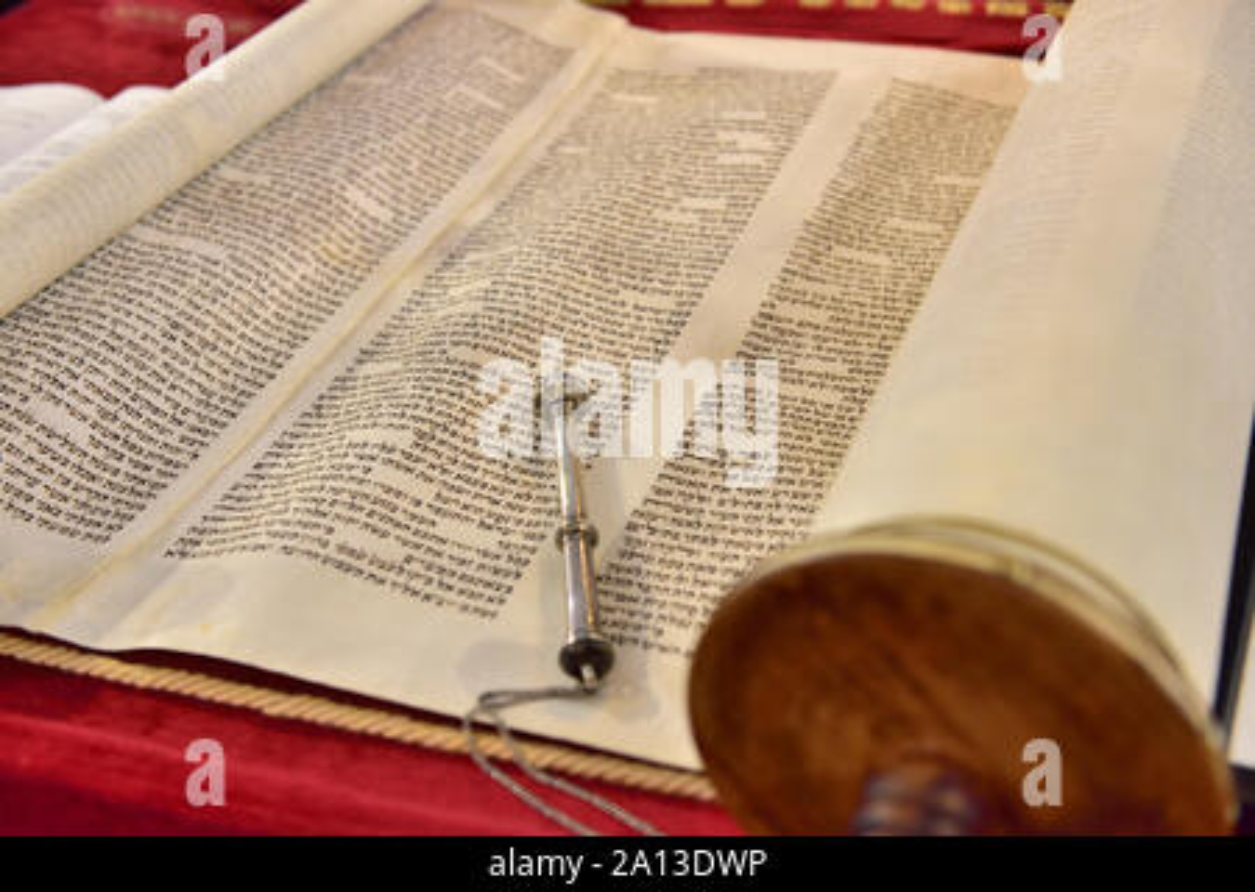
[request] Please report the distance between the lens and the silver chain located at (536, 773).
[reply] approx. 0.668 m
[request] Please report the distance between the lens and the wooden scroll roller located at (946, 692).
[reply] approx. 0.572 m
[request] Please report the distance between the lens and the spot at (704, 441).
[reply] approx. 0.797 m
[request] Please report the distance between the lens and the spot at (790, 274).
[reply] approx. 0.905 m
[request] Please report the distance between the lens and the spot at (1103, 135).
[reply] approx. 0.740 m
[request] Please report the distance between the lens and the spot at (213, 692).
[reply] approx. 0.713 m
